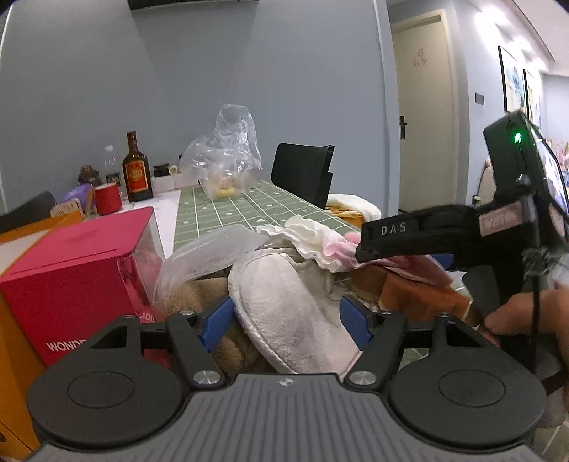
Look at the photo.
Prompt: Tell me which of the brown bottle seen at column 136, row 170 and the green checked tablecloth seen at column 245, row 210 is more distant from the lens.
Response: the brown bottle

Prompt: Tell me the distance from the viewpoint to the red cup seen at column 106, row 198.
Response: 683 millimeters

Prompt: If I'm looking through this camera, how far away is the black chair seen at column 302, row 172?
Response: 761 millimeters

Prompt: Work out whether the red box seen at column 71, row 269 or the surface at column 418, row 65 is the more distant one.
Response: the surface at column 418, row 65

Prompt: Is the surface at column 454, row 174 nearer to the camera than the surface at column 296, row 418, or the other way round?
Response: the surface at column 296, row 418

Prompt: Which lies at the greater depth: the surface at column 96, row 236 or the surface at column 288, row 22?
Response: the surface at column 288, row 22

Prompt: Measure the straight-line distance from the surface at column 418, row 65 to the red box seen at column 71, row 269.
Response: 2938 millimeters

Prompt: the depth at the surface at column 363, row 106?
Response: 1224 millimeters

